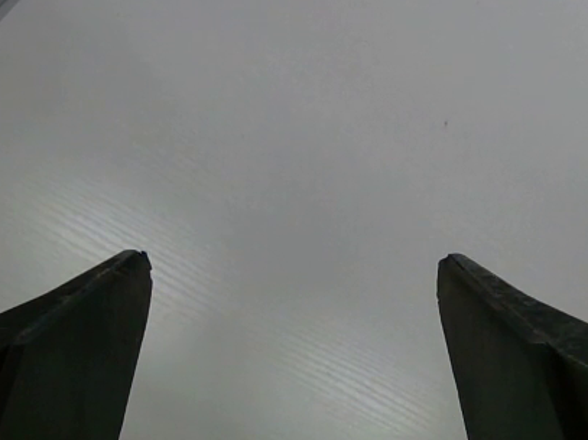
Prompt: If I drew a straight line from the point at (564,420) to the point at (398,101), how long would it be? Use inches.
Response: around 13.9 in

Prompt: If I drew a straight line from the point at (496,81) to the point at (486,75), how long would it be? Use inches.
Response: around 0.4 in

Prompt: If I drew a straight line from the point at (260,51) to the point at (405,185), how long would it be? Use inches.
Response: around 5.4 in

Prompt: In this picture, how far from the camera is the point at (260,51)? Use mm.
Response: around 384 mm

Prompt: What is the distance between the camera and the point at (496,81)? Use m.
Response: around 0.439 m

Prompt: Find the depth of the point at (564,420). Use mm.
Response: around 76 mm

